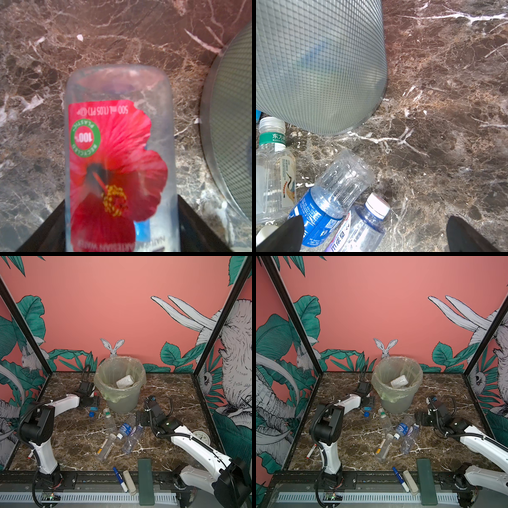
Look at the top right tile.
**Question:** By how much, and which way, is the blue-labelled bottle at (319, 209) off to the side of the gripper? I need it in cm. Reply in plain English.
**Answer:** The horizontal offset in the image from the tool tip to the blue-labelled bottle at (319, 209) is 6.8cm left.

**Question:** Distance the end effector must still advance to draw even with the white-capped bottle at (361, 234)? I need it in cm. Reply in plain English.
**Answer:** Only counting the approach direction, the white-capped bottle at (361, 234) is forward of the fingertip plane by 5.3cm.

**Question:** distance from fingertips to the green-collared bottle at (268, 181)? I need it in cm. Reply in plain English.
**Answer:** Measured at the fingertips, my distance to the green-collared bottle at (268, 181) is 20.2cm.

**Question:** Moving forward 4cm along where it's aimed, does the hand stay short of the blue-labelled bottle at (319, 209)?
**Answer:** Yes.

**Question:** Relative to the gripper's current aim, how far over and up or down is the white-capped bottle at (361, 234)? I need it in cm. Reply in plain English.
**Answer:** Pointing the fingers straight at the white-capped bottle at (361, 234) calls for a shift of 1.4cm left and 9.2cm down.

